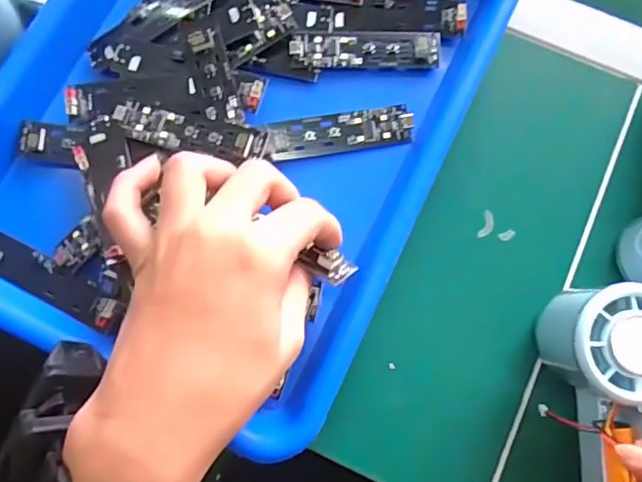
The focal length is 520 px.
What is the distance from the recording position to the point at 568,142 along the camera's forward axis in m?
0.34

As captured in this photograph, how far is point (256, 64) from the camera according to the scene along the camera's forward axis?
325 mm

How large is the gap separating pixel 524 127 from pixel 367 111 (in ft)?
0.35

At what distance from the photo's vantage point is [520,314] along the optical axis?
31.7cm

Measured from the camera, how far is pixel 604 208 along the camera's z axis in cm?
32.9

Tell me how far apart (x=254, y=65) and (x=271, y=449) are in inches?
8.76

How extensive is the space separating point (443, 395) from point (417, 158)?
0.14 metres

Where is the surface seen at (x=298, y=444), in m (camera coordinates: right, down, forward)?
(-0.011, 0.102, 0.264)

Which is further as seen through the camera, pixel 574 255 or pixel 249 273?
pixel 574 255

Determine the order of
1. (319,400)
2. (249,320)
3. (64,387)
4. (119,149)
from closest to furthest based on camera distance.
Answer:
(249,320)
(64,387)
(319,400)
(119,149)

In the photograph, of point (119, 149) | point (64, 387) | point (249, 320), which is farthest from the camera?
point (119, 149)

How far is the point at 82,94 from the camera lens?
12.48 inches

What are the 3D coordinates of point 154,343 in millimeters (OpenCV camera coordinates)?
(-66, 41, 207)

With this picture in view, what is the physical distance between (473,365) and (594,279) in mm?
92

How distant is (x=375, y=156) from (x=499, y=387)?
0.16m

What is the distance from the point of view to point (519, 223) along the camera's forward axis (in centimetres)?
32.8

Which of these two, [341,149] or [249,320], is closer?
[249,320]

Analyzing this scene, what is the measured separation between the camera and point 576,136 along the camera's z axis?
1.124 feet

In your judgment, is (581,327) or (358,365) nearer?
(581,327)

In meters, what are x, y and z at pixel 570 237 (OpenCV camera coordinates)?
(0.155, -0.002, 0.326)

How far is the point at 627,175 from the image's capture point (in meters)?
0.33

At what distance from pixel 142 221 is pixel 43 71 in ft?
0.49

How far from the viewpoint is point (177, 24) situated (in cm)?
32.7
